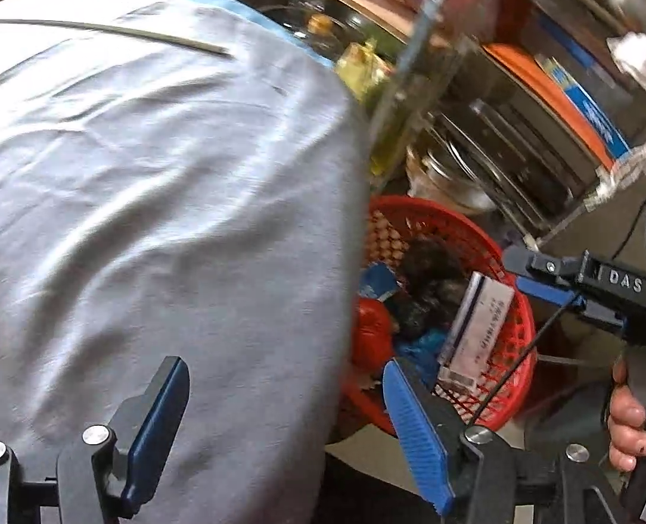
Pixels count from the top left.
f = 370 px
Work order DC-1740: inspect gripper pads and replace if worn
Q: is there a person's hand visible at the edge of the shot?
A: Yes, on the right edge
Q: how far away is the cloth-covered table @ (142, 169) from the thin stick @ (106, 28)
Round it.
A: 26 cm.
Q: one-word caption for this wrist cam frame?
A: Clutter
Q: What's the distance to the thin stick @ (106, 28) from the camera position? Round it.
A: 32 cm.
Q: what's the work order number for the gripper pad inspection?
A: The work order number is DC-1740.
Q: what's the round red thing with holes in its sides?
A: A plastic basket
Q: Would you say the cloth-covered table @ (142, 169) is behind the spot at pixel (64, 245), depth-wise, from the camera's view?
A: Yes.
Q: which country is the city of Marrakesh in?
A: Morocco
